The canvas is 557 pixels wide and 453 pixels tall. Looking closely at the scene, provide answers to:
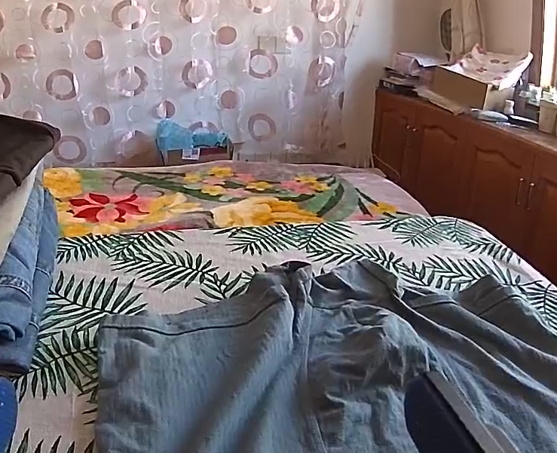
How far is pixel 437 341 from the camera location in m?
0.354

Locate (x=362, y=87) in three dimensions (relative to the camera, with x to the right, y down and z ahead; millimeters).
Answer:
(431, -687, 2220)

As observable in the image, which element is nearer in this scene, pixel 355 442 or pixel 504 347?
pixel 355 442

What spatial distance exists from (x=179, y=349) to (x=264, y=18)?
1940mm

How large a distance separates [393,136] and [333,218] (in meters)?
1.116

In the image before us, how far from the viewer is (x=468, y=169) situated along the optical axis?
171.5 centimetres

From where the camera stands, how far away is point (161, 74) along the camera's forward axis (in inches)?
76.34

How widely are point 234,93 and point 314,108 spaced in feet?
1.288

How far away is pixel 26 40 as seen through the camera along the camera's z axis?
1671mm

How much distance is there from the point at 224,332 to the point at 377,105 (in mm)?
2102

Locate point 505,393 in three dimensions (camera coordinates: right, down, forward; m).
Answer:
(0.171, 0.118, 0.299)

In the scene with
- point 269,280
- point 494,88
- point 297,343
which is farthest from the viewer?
point 494,88

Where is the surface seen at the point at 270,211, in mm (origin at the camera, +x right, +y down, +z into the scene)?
(-21, -39, 1216)

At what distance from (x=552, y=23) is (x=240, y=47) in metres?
1.418

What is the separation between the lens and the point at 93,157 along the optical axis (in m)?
1.973

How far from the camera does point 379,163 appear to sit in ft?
7.510

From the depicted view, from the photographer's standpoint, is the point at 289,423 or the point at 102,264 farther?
the point at 102,264

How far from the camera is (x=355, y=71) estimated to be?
2179 millimetres

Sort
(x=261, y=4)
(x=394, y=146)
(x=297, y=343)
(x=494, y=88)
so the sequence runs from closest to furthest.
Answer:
(x=297, y=343) < (x=494, y=88) < (x=261, y=4) < (x=394, y=146)

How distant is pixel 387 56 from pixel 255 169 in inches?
45.15

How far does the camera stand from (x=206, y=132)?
2061 mm

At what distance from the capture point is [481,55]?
1882mm

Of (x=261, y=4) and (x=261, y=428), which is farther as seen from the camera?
(x=261, y=4)
